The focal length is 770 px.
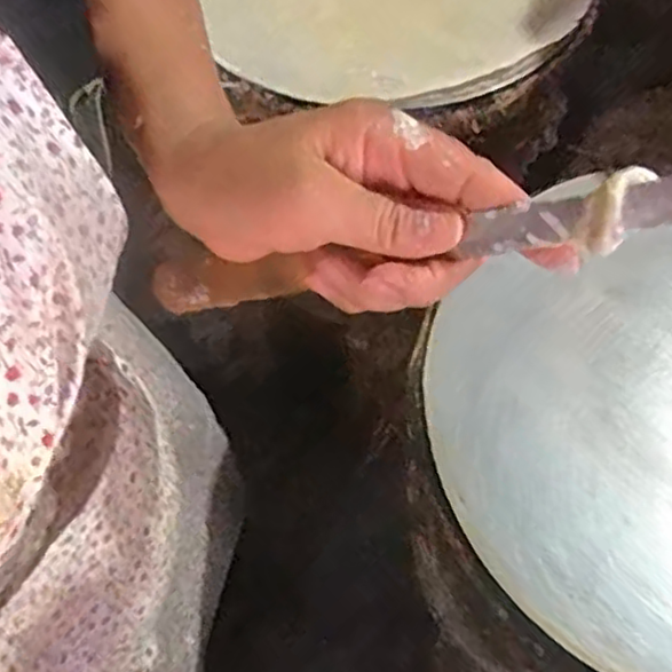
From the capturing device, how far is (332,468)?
4.265 ft

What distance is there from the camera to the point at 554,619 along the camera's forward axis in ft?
1.46

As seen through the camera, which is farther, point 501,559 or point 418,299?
point 501,559

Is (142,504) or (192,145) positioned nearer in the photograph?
(192,145)

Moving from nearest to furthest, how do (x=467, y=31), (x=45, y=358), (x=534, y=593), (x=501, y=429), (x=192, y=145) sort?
(x=45, y=358) → (x=192, y=145) → (x=534, y=593) → (x=501, y=429) → (x=467, y=31)

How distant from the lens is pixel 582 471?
1.593ft

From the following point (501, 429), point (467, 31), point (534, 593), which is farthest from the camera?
point (467, 31)

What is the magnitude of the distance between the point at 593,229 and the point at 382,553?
3.528 feet

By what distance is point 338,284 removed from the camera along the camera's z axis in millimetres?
307

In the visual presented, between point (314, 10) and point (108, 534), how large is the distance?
45.8 centimetres

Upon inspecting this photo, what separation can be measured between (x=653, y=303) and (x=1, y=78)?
43.0 cm

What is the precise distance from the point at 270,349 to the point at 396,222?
1.05m

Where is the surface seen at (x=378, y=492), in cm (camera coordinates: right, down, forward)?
(7.3, 25.9, 128.3)

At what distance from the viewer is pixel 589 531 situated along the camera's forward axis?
1.533 ft

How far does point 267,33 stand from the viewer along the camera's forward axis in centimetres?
66.2

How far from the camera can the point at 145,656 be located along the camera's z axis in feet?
1.80

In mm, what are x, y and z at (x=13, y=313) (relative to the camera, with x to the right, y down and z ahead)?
(-107, -8, 263)

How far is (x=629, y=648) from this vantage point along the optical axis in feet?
1.43

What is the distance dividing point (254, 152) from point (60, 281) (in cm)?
8.3

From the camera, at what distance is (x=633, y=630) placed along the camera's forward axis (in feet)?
1.44

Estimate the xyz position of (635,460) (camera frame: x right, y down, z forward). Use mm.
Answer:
(193, 80, 486)

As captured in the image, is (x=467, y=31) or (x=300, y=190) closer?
(x=300, y=190)

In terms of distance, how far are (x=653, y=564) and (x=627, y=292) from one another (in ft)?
0.60
